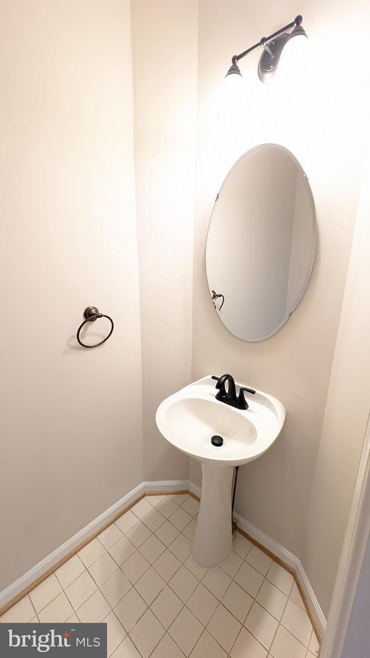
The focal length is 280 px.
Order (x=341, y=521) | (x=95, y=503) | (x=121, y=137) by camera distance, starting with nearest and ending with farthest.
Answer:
(x=341, y=521) → (x=121, y=137) → (x=95, y=503)

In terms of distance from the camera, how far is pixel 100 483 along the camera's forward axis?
4.82 ft

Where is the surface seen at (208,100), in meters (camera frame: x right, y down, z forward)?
(0.10, -0.98, 1.20)

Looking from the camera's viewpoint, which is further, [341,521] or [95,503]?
[95,503]

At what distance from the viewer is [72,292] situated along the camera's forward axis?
116cm

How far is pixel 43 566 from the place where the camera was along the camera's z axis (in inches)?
50.3

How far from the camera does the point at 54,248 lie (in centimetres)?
107

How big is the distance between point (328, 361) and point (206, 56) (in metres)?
1.35

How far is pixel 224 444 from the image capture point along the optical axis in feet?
3.95

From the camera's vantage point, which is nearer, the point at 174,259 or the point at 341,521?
the point at 341,521

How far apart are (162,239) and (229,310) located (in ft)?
1.55

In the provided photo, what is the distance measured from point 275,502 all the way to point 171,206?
1498mm

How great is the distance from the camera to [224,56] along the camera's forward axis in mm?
1121

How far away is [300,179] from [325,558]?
4.67 feet

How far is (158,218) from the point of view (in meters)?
1.33

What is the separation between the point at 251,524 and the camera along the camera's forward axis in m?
1.47

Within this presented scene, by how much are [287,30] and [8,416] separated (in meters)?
1.67

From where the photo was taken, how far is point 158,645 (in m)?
1.06

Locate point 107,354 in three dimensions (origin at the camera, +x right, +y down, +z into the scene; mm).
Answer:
(-377, 122, 1352)

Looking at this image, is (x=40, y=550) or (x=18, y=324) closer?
(x=18, y=324)

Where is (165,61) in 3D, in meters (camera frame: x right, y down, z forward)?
(-0.08, -1.13, 1.18)

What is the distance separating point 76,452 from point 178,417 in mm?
515

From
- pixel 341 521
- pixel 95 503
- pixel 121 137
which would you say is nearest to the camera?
pixel 341 521
